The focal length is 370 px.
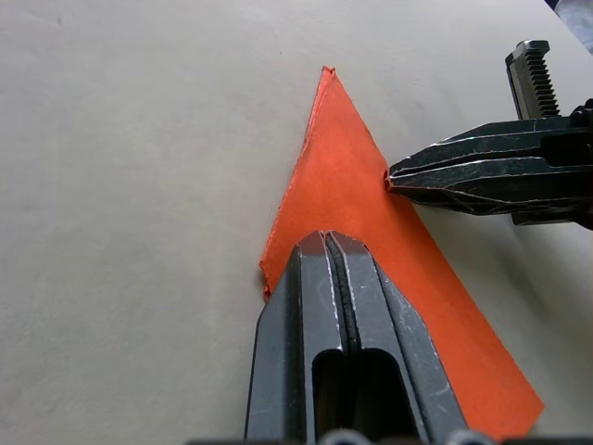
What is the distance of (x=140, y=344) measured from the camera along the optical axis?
0.262 feet

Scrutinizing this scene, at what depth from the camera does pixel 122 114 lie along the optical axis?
0.101 m

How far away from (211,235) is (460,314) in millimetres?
88

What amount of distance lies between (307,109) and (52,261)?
0.317 ft

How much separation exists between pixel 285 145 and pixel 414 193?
0.050 meters

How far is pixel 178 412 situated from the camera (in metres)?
0.079

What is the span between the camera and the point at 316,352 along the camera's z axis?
5.8cm

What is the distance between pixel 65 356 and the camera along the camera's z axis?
0.073 meters

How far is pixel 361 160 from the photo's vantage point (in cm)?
13.1

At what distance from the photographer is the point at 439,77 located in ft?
0.673

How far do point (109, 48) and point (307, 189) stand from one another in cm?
7.3

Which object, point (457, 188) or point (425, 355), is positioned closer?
point (425, 355)

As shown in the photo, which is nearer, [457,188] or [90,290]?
[90,290]

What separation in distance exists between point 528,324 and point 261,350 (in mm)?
139

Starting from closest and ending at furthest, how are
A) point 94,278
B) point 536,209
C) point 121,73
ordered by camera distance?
1. point 94,278
2. point 121,73
3. point 536,209

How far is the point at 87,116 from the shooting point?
9.6 centimetres

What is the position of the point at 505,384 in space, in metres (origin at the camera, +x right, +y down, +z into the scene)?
(0.073, 0.057, 0.125)

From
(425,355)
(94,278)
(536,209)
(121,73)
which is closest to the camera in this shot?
(425,355)

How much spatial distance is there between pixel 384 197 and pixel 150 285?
0.269 ft

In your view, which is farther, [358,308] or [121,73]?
[121,73]

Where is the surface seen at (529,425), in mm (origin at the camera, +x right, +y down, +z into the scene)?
(80, 70, 123)

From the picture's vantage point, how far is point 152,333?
82 millimetres

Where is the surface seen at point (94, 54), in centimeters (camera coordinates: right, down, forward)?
(-5.9, -4.9, 10.5)
